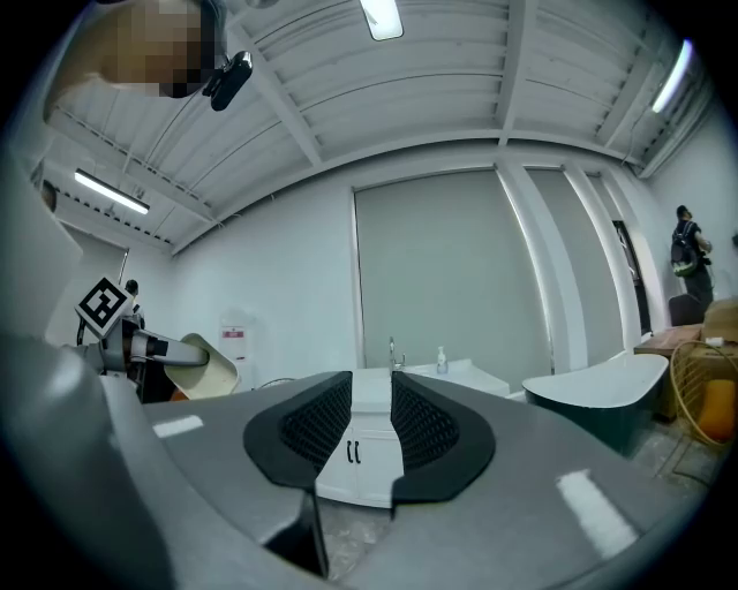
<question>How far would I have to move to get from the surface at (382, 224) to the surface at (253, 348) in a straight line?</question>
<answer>170.4 cm</answer>
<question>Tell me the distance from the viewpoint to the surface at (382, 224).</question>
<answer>154.9 cm</answer>
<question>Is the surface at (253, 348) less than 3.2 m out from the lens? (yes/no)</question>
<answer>yes</answer>
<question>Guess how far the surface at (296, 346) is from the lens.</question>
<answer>131.8 cm</answer>
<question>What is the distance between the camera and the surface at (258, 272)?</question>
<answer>163.2 cm</answer>
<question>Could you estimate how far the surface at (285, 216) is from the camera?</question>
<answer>171.0 cm</answer>
